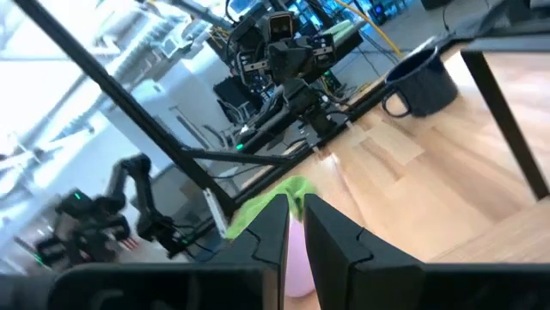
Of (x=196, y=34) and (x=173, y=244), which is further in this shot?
(x=196, y=34)

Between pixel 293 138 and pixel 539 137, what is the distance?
2.470ft

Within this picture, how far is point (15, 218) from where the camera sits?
367.9 centimetres

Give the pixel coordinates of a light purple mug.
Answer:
(299, 250)

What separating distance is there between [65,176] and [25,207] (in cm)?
59.5

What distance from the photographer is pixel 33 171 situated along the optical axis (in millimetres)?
3951

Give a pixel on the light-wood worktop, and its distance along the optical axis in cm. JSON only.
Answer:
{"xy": [412, 186], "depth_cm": 38.8}

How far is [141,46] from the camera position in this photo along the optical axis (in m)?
4.41

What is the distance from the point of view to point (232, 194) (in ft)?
2.89

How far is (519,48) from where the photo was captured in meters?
0.15

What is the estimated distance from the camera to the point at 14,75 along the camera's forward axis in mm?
3760

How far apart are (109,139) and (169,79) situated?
133.9cm

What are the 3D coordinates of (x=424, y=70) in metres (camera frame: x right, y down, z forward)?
(0.255, -0.146, 0.465)

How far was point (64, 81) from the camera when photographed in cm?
408.1

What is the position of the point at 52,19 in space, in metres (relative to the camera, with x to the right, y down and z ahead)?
(-0.529, -0.330, 0.660)

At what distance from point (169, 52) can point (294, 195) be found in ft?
15.29

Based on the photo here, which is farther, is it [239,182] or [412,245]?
[239,182]

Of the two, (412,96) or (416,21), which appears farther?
(416,21)

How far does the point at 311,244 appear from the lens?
3.78 inches
